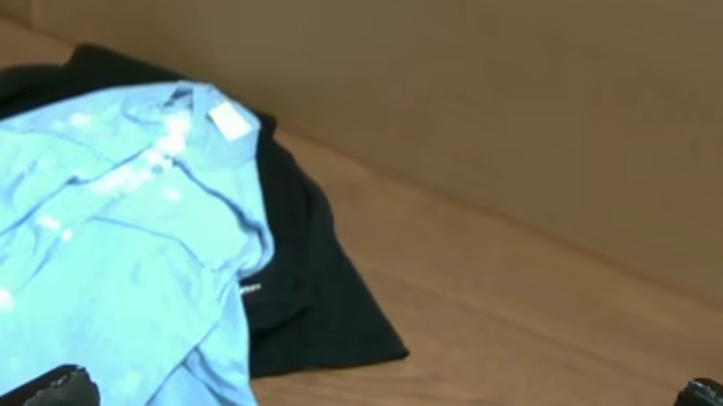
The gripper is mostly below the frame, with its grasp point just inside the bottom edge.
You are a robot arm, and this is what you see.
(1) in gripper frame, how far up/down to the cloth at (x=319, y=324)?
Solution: It's 196 millimeters down in the gripper's frame.
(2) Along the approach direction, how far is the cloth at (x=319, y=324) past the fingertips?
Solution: Close to 262 millimeters.
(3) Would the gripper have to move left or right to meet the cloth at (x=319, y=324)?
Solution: Left, I think.
